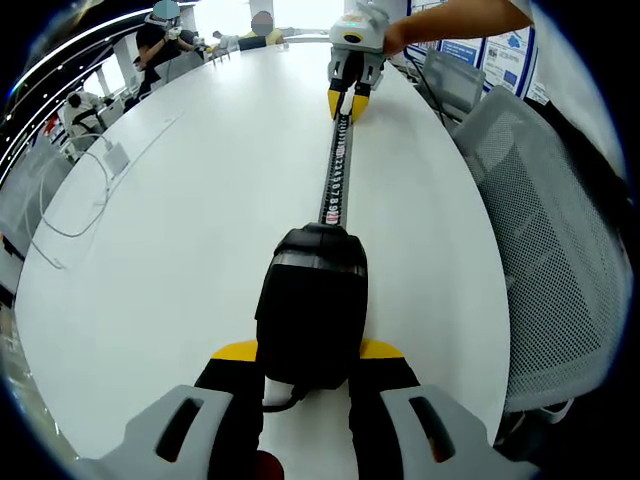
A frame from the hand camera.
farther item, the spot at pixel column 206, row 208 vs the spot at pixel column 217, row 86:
The spot at pixel column 217, row 86
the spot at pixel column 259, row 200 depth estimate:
0.210 m
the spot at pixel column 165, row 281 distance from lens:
0.164 m
